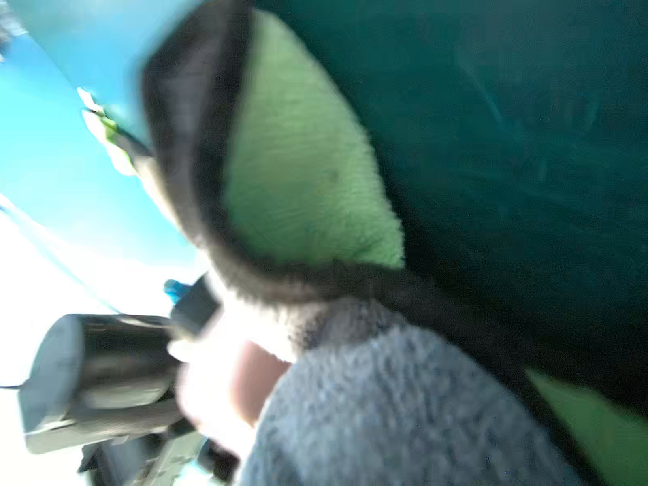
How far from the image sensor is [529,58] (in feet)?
0.13

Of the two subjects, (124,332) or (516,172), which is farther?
(124,332)

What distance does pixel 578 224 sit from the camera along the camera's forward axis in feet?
0.16

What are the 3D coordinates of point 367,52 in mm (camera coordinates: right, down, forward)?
(9, -36, 55)

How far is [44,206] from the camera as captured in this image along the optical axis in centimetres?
55.9

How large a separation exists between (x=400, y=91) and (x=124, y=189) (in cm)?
71.9

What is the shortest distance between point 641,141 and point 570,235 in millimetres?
18

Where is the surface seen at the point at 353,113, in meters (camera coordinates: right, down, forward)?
(0.008, -0.030, 0.068)

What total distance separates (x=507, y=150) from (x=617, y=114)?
0.046ft

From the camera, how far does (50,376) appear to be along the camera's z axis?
15.6 cm

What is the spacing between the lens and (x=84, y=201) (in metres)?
0.58

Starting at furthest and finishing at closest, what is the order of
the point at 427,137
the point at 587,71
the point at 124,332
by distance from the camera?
the point at 124,332
the point at 427,137
the point at 587,71

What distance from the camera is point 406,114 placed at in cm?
5.8

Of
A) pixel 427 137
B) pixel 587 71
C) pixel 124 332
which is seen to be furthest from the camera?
pixel 124 332

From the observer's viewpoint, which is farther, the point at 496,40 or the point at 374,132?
the point at 374,132

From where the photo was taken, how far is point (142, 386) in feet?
0.61

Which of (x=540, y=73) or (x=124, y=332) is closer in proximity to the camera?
(x=540, y=73)

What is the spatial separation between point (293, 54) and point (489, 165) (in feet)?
0.16

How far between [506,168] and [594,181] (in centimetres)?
1.3

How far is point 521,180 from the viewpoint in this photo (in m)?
0.05

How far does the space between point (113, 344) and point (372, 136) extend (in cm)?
19.1

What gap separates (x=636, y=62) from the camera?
0.115 ft

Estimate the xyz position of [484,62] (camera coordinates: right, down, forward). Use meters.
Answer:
(0.026, -0.028, 0.044)
